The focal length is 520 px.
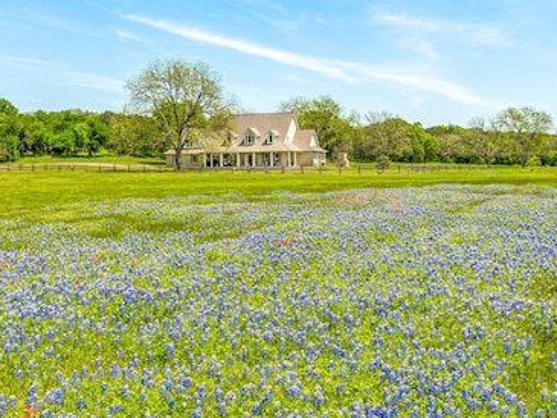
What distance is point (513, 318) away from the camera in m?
7.54

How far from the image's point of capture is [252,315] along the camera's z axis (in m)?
7.69

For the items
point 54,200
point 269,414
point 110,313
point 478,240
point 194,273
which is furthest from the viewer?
point 54,200

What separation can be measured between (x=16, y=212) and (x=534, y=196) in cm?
2697

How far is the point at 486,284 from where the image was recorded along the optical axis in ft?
29.9

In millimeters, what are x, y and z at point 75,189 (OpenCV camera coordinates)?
(-15650, -1451, 39899)

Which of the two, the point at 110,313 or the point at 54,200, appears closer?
the point at 110,313

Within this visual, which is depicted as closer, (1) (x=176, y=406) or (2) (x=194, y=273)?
(1) (x=176, y=406)

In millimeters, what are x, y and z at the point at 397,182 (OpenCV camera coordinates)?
(11153, -2475, 48146)

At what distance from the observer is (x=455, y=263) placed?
10449mm

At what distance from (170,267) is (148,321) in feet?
9.18

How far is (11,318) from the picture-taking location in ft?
24.6

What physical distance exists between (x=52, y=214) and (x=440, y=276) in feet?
60.4

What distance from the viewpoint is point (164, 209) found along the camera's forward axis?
23230mm

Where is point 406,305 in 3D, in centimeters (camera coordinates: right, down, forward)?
(201, 152, 802)

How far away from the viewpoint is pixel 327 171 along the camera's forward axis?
3134 inches

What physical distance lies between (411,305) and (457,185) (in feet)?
116

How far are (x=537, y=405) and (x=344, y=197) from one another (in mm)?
23141

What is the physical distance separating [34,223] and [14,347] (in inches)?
554

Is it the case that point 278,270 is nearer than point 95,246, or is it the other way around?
point 278,270

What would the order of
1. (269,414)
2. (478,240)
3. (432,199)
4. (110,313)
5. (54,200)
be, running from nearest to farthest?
1. (269,414)
2. (110,313)
3. (478,240)
4. (432,199)
5. (54,200)

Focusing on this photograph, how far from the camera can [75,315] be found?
7.71 m

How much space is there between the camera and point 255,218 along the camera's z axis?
19.2 meters
